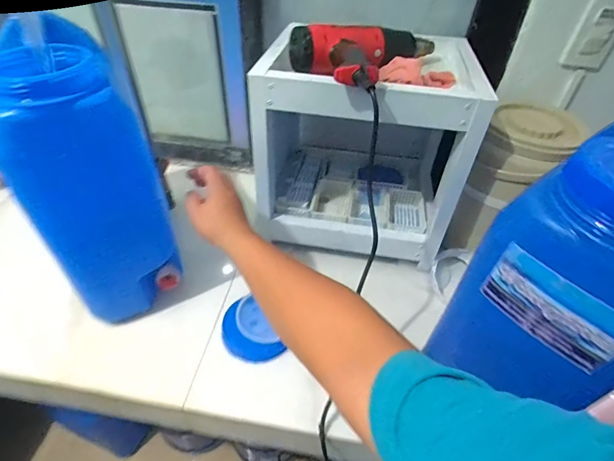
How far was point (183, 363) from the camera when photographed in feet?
1.981

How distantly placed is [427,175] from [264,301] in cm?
55.5

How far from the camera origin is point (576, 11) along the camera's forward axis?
0.643 metres

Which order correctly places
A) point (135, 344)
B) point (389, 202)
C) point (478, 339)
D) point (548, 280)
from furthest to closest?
point (389, 202), point (135, 344), point (478, 339), point (548, 280)

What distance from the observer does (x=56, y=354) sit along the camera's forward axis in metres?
0.622

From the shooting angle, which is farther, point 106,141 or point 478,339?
point 106,141

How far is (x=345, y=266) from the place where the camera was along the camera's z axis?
0.747 metres

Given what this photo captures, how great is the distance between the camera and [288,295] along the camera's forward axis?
0.410 meters

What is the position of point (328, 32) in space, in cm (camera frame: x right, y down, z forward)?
(3.4, -31.4, 57.9)

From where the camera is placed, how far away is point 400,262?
727mm

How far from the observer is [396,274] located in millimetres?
725

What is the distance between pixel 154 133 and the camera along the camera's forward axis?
0.967 metres

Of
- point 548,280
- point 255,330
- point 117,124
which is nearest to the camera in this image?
point 548,280

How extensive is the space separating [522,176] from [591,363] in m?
0.352

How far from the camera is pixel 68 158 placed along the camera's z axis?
1.506 feet

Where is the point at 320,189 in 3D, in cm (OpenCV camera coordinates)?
(3.1, -8.9, 80.3)

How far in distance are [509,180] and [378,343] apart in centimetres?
41.6

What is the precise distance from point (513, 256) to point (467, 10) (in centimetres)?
60.5

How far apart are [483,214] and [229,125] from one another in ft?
2.010

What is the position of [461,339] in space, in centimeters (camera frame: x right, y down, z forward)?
(18.6, 13.1, 43.8)

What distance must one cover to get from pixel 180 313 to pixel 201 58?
1.787ft

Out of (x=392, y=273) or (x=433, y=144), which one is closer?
(x=392, y=273)

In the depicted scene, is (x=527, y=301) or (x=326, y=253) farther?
(x=326, y=253)
